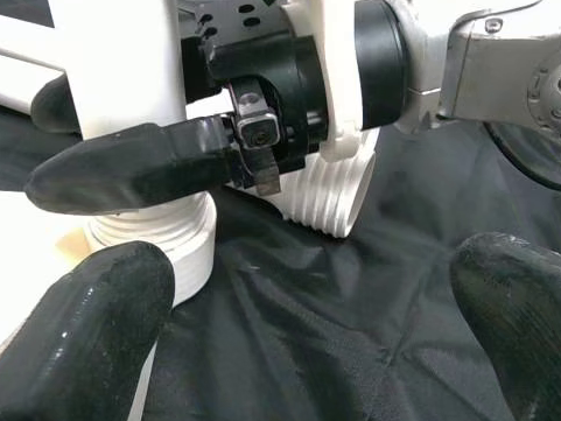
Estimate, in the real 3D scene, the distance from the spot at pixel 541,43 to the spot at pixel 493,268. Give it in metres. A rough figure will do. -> roughly 0.11 metres
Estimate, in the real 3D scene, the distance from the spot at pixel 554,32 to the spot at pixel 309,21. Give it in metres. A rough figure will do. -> roughly 0.08 metres
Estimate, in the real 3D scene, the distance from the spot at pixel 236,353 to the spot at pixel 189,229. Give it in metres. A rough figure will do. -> roughly 0.06 metres
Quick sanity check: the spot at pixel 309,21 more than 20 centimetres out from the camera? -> no
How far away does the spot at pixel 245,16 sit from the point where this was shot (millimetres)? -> roughly 159 millimetres
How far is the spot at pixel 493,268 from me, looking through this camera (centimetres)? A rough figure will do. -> roughly 9 centimetres
